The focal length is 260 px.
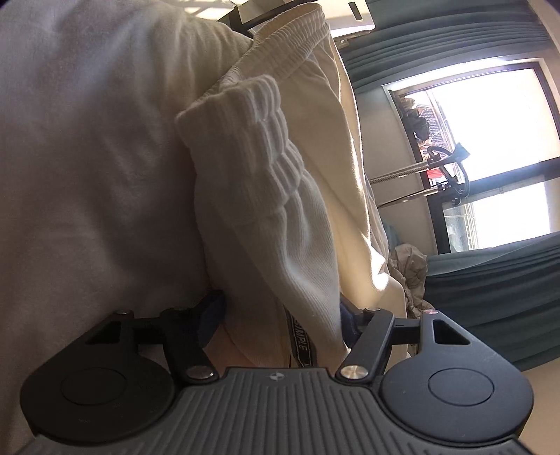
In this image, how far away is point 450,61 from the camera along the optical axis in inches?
43.40

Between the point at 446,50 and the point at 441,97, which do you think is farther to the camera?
the point at 441,97

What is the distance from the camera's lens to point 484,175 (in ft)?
4.58

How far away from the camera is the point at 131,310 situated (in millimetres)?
99

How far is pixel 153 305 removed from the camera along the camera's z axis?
11.5 cm

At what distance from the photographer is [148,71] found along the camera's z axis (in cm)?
11.2

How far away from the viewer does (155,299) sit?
0.381ft

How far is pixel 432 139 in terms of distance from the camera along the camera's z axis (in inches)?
61.10

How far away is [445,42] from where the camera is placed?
106.3 centimetres

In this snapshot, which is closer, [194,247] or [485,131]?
[194,247]

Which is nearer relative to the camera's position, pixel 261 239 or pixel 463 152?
pixel 261 239

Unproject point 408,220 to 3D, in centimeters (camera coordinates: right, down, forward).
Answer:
(89.0, -9.3, 160.8)

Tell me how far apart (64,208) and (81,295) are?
0.04 metres

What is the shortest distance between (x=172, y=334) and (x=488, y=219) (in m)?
2.08

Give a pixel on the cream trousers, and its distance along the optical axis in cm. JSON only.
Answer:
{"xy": [273, 196], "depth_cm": 9.6}

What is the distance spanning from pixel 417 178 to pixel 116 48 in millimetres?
1789

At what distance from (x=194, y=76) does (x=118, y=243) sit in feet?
0.39

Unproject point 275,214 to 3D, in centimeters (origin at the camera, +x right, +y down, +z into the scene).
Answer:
(0.0, -0.7, 9.7)
